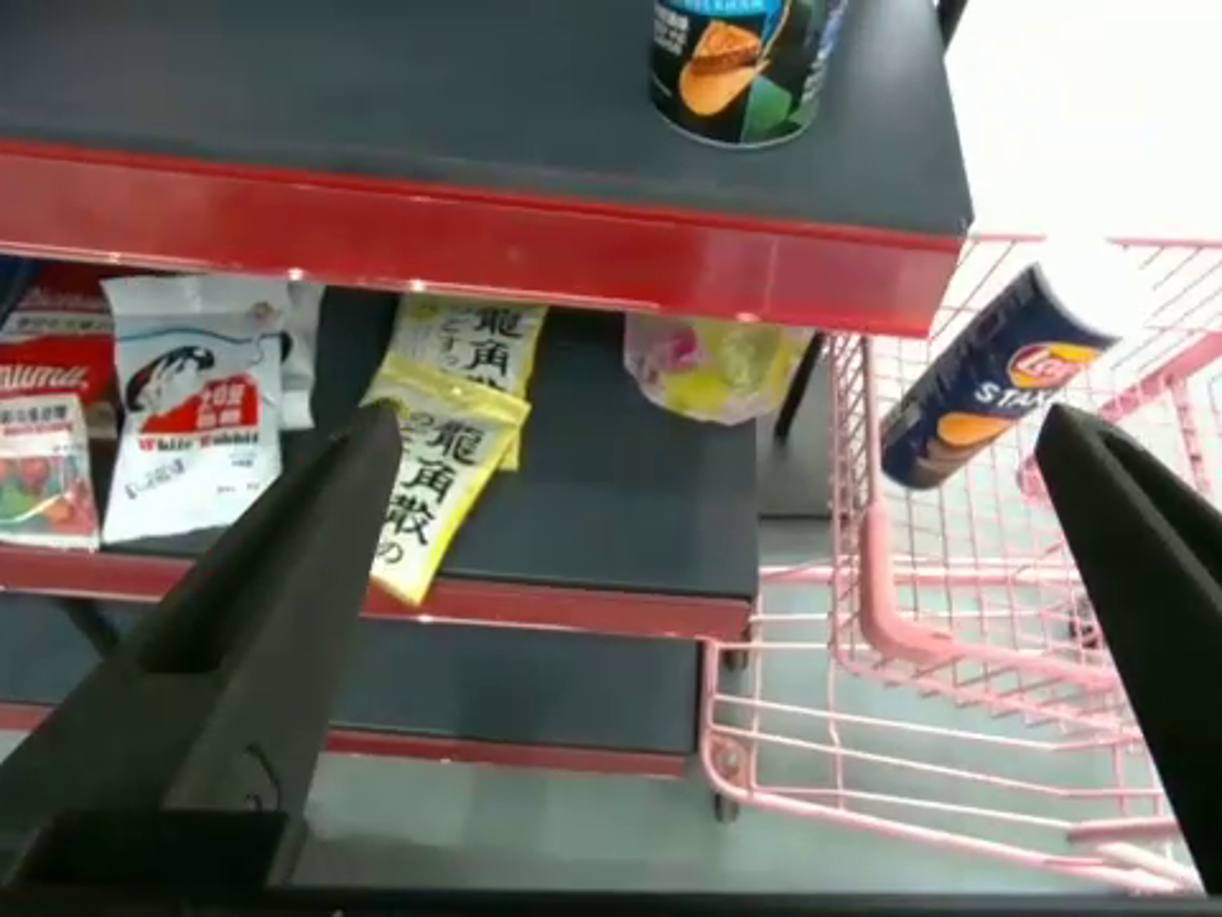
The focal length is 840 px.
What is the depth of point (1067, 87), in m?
1.95
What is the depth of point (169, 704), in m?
0.07
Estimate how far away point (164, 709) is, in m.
0.07
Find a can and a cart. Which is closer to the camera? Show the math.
Can: pixel (742, 49), depth ≈ 26.7 cm
Cart: pixel (884, 711), depth ≈ 115.2 cm
Depths: 26.7 < 115.2
Answer: can
